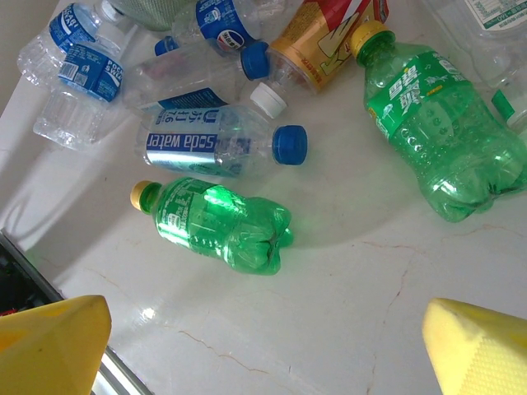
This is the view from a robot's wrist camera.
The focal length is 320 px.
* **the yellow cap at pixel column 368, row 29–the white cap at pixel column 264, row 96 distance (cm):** 9.4
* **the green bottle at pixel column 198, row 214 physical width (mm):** 57
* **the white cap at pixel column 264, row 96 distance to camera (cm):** 27.4
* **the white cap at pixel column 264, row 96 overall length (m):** 0.029
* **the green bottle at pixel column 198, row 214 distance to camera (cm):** 25.2
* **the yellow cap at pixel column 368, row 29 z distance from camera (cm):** 24.4
